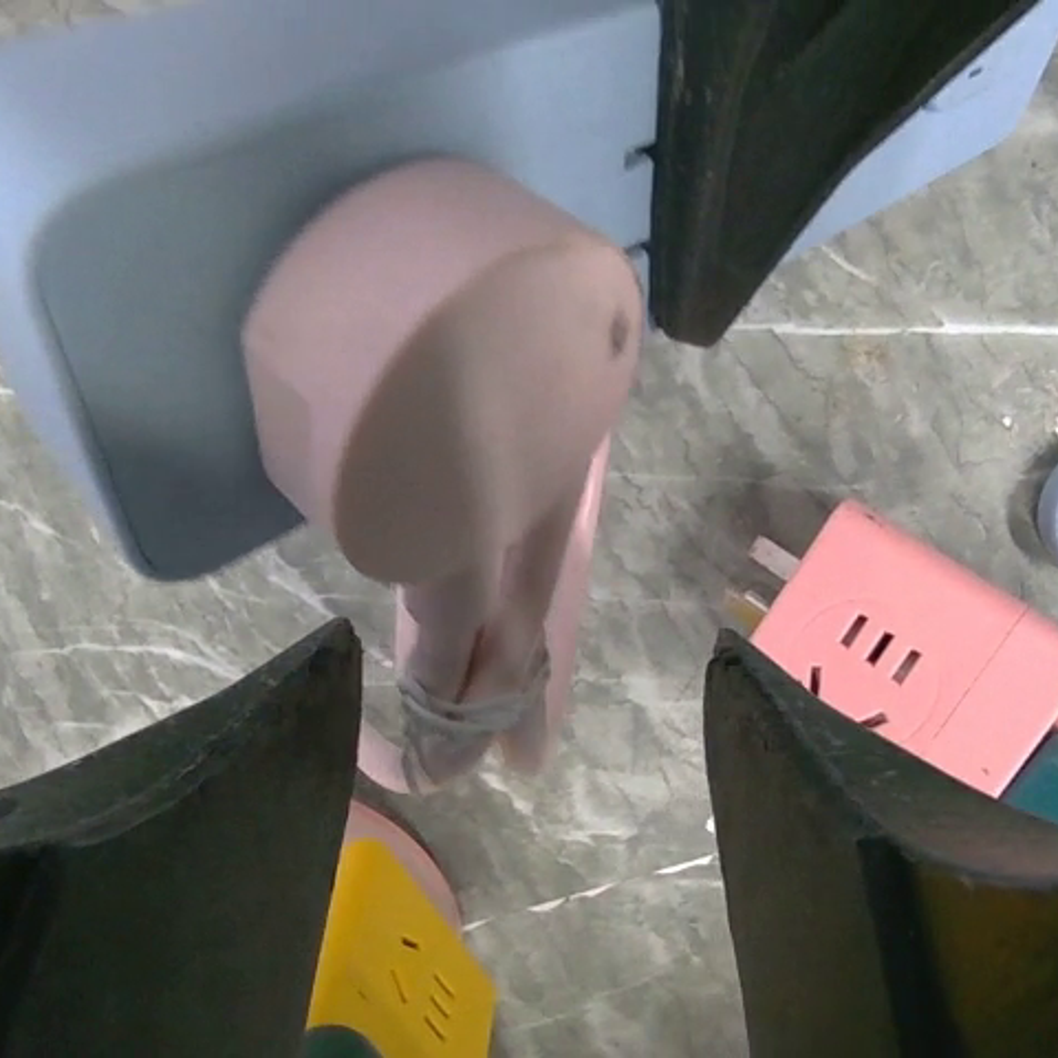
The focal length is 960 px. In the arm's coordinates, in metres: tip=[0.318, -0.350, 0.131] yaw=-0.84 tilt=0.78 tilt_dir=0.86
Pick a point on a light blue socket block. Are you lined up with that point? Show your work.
Light blue socket block: at (131, 144)
Spot straight below the gripper: (533, 646)
Offset right in the picture ≈ -0.015 m
Offset up in the picture ≈ 0.054 m
Picture right, in the arm's axes = (cos(yaw), sin(yaw)) = (cos(-0.84), sin(-0.84)) = (0.667, -0.745)
Picture up, in the arm's axes = (-sin(yaw), cos(yaw)) = (0.745, 0.667)
Move = offset right × picture right + offset up × picture up = -0.015 × (0.667, -0.745) + 0.054 × (0.745, 0.667) = (0.030, 0.047) m
Target = tip + move = (0.318, -0.350) + (0.030, 0.047) = (0.348, -0.303) m
Distance to move = √(0.030² + 0.047²) = 0.056 m
Lined up (within 0.02 m)? 0.056 ≥ 0.02, so no
